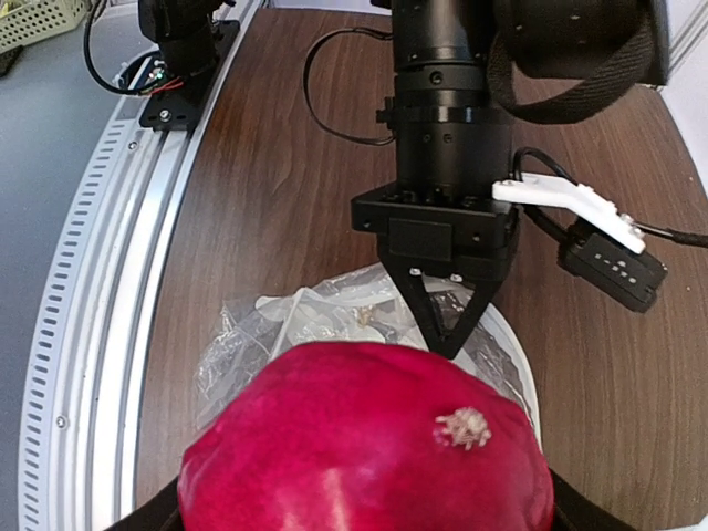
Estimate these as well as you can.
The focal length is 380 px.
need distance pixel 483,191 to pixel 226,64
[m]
0.380 m
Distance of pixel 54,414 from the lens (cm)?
22.8 cm
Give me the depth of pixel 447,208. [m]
0.138 m
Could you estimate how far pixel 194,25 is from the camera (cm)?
30.4 cm
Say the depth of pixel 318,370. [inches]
2.6 in
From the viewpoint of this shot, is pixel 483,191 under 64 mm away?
nope
